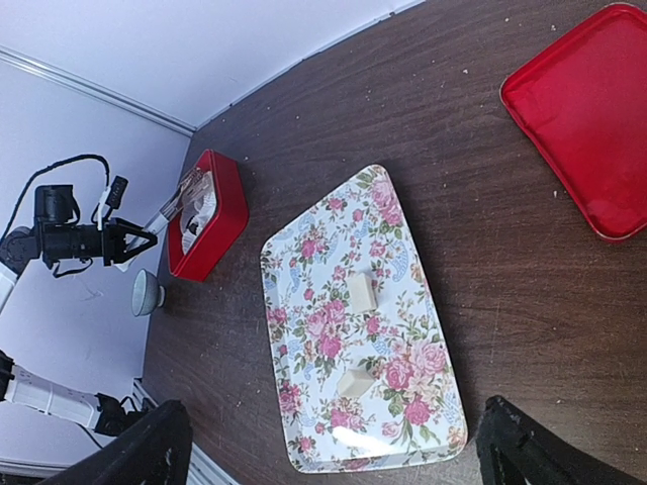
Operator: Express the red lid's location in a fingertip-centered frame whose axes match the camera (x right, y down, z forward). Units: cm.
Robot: 21.7, -17.9, 13.7
